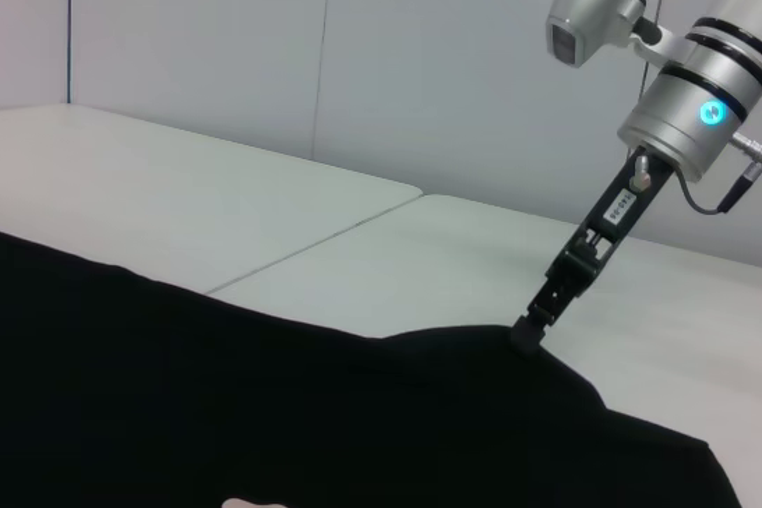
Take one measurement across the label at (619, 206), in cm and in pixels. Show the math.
Physical size ≈ 2.0 cm
Edge pixels: (610, 220), (630, 192)
Size in the image = √((630 - 610)² + (220 - 192)²) = 34 px
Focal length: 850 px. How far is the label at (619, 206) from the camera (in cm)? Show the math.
Distance from the camera = focal length · physical size / size in the image = 850 · 2.0 / 34 = 50.0 cm
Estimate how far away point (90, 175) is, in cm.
86.3
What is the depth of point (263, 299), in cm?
62.2
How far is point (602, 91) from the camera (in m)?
0.88
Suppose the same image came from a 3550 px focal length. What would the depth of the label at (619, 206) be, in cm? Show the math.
Distance from the camera = focal length · physical size / size in the image = 3550 · 2.0 / 34 = 208.8 cm
